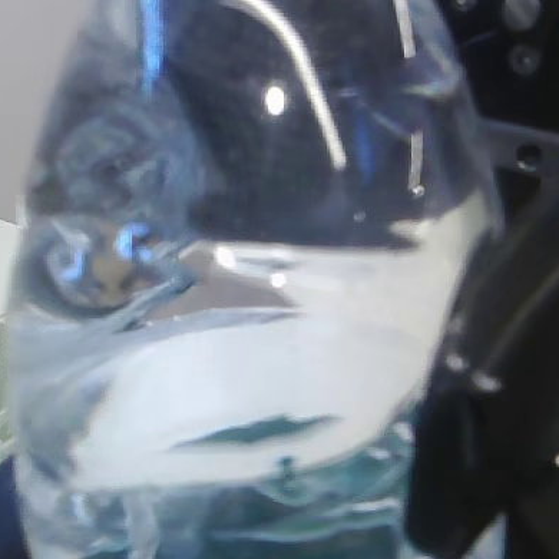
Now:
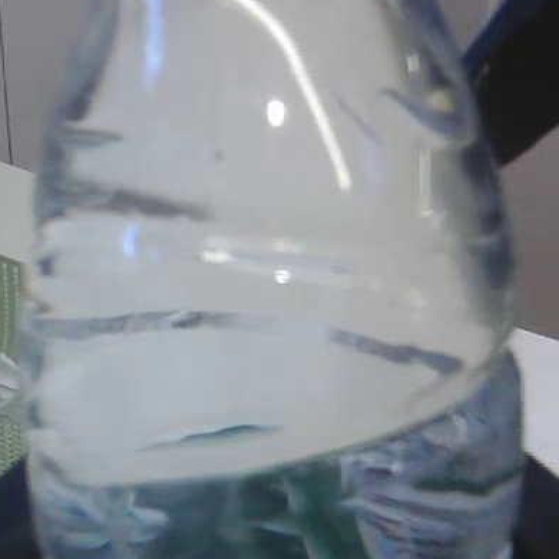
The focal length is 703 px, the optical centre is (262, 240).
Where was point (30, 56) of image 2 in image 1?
out of view
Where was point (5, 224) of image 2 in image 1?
out of view
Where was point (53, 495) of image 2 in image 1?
on the gripper
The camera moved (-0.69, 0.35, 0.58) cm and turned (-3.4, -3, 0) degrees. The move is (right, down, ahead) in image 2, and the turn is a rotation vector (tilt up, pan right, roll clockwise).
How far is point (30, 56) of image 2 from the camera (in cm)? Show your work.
In image 1: out of view, so can't triangulate
Depth by eye ≈ 134.3 cm
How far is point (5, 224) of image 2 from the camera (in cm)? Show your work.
In image 1: out of view, so can't triangulate
Depth by eye ≈ 80.0 cm
